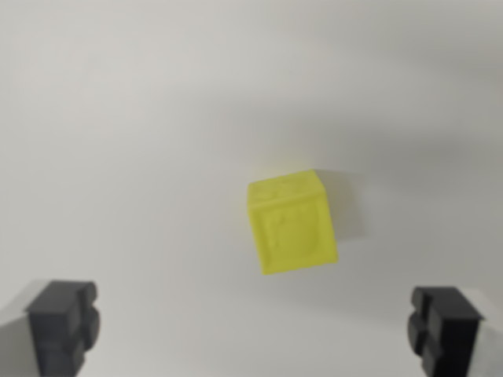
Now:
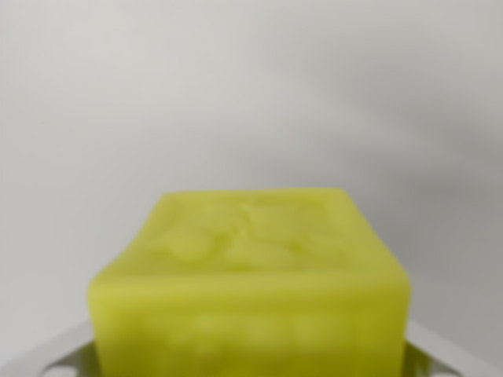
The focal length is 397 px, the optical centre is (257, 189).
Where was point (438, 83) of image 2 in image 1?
[456, 106]
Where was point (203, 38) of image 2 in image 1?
[215, 115]
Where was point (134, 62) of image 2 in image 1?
[156, 151]
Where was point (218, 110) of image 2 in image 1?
[244, 177]
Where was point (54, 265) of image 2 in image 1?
[120, 350]
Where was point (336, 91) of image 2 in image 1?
[356, 135]
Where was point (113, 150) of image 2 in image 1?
[152, 234]
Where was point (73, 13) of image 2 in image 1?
[89, 119]
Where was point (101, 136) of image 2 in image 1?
[139, 224]
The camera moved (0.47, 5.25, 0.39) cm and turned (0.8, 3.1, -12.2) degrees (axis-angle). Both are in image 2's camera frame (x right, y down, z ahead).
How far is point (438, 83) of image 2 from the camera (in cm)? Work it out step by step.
Match in image 1: (456, 106)
Lens distortion: small
With the camera's turn undone = (456, 106) rotated by (-0.8, -3.1, 12.2) degrees = (442, 154)
Disparity in y = 154 - 83 = 71 px
Pixels from centre = 154 - 189 = -35 px
Depth = (focal length · move down - pixels from centre · move ahead) / disparity = (397 · 5.25 - (-35) · 0.39) / 71 = (2084.25 - (-13.65)) / 71 = 2097.9 / 71 = 29.5 cm
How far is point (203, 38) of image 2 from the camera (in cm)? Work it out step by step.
Match in image 1: (215, 115)
Lens distortion: small
With the camera's turn undone = (215, 115) rotated by (-0.8, -3.1, 12.2) degrees = (210, 111)
Disparity in y = 111 - 38 = 73 px
Pixels from centre = 111 - 189 = -78 px
Depth = (focal length · move down - pixels from centre · move ahead) / disparity = (397 · 5.25 - (-78) · 0.39) / 73 = (2084.25 - (-30.42)) / 73 = 2114.67 / 73 = 29.0 cm
